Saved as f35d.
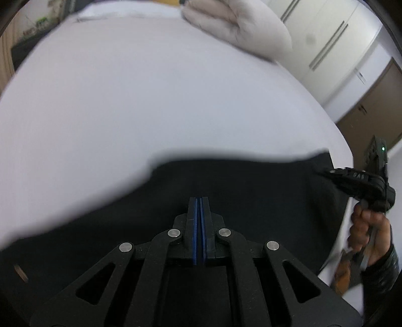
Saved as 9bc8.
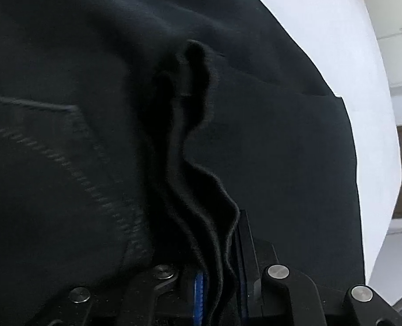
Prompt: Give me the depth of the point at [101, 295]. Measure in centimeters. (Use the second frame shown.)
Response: The scene depth at the point at [101, 295] is 7.5 centimetres.

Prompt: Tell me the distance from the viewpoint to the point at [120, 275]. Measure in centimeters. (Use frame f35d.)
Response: The scene depth at the point at [120, 275] is 4.9 centimetres.

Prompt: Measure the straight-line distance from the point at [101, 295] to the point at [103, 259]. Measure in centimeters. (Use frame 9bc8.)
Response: Straight-line distance, the point at [101, 295] to the point at [103, 259]: 1.8 centimetres.

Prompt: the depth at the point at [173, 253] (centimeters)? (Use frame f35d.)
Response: Measured from the camera, the point at [173, 253] is 7.0 centimetres away.

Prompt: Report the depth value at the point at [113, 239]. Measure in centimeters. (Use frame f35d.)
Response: The camera is separated from the point at [113, 239] by 11.5 centimetres.

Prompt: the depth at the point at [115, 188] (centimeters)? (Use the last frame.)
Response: The distance between the lens and the point at [115, 188] is 10.0 centimetres.

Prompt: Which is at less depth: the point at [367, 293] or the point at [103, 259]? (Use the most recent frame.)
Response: In the depth comparison of the point at [367, 293] and the point at [103, 259], the closer one is the point at [367, 293].

